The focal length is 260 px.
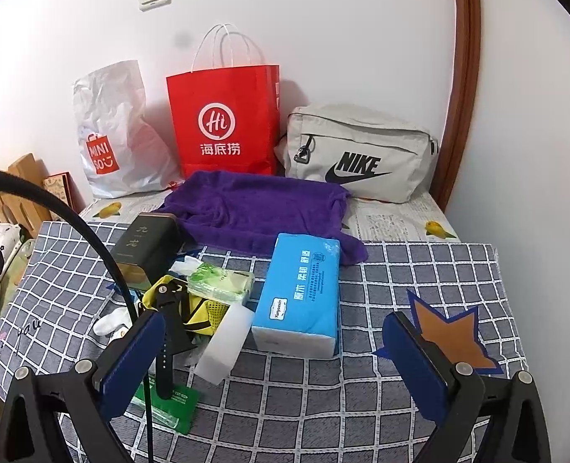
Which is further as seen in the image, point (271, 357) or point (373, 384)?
point (271, 357)

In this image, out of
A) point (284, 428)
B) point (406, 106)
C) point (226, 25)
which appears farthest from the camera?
point (406, 106)

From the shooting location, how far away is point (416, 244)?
403mm

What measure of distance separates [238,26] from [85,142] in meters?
0.46

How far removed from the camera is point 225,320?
0.24m

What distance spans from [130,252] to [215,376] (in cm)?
21.6

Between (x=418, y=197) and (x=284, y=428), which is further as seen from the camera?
(x=418, y=197)

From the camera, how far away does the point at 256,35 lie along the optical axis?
1.574 ft

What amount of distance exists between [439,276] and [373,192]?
0.803ft

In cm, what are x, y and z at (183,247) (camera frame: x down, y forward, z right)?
(2.7, 41.5, -17.3)

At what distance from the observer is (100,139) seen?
0.43 metres

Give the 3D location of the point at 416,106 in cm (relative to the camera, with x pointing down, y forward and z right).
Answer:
(-33.9, 57.1, 35.9)

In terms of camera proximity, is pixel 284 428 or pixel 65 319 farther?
pixel 65 319

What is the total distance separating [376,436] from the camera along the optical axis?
0.18m

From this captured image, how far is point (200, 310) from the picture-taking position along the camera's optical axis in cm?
27.8

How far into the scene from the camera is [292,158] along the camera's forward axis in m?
0.54

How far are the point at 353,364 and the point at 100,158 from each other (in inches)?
24.68

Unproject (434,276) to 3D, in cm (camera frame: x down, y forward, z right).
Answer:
(7.1, 36.0, 24.2)

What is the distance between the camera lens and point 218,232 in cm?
39.6

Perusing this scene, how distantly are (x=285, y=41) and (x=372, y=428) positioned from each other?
0.72m

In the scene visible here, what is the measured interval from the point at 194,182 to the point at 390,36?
607 mm

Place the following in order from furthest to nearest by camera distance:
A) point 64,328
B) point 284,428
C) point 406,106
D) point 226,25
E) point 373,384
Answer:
1. point 406,106
2. point 226,25
3. point 64,328
4. point 373,384
5. point 284,428

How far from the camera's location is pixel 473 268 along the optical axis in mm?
360
